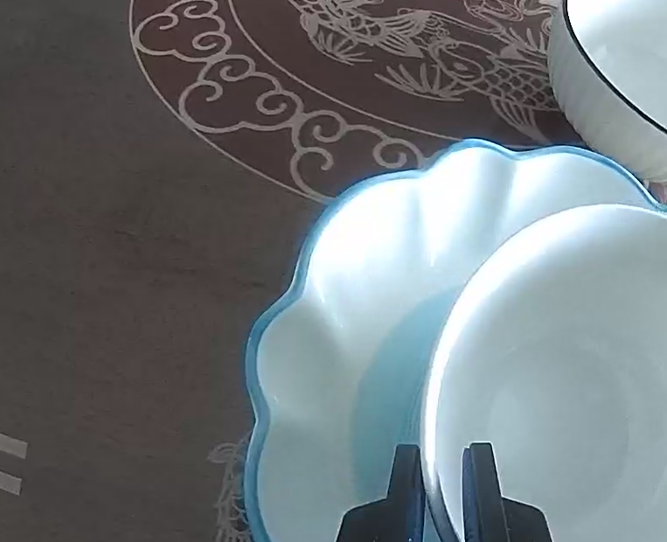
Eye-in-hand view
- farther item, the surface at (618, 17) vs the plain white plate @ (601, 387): The surface at (618, 17)
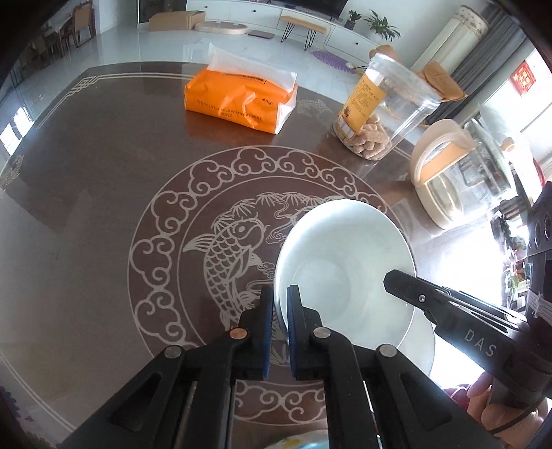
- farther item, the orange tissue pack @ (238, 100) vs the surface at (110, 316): The orange tissue pack @ (238, 100)
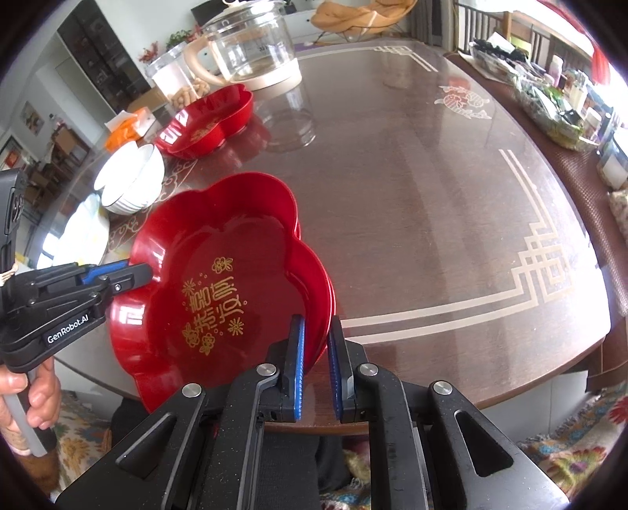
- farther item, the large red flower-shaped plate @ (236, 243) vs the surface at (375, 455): The large red flower-shaped plate @ (236, 243)
